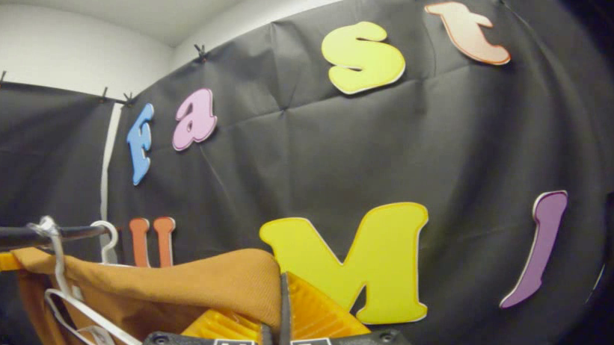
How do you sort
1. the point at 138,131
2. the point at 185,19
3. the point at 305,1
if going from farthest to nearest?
1. the point at 185,19
2. the point at 305,1
3. the point at 138,131

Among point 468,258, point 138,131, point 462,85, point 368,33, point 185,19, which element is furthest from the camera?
point 185,19

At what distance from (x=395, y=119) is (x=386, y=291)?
1.295 feet

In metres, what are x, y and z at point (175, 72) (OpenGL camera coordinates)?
(-0.564, 0.518, -0.854)

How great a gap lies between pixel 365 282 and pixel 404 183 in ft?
0.75

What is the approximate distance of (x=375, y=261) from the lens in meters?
0.41

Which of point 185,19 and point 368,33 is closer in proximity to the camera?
point 368,33

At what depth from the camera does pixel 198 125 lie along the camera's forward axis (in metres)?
0.70

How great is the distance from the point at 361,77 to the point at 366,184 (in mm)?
293

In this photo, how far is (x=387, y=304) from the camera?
0.38 metres

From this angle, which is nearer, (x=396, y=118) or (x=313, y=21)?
(x=396, y=118)

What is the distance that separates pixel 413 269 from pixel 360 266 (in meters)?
0.11

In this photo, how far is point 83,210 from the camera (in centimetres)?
69.2

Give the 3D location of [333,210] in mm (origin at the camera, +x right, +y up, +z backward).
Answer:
(56, -88, -475)

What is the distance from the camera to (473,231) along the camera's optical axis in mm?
356

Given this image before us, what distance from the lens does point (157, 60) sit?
1.63m

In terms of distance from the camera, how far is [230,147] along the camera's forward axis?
2.046 feet

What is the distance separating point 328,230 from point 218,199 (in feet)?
1.02

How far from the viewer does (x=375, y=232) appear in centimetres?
42.4

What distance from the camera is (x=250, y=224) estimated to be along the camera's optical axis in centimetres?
53.7

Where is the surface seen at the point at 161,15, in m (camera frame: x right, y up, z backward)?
(-1.153, 1.558, -1.310)

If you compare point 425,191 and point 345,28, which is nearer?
point 425,191

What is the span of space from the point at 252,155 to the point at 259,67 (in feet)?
1.08
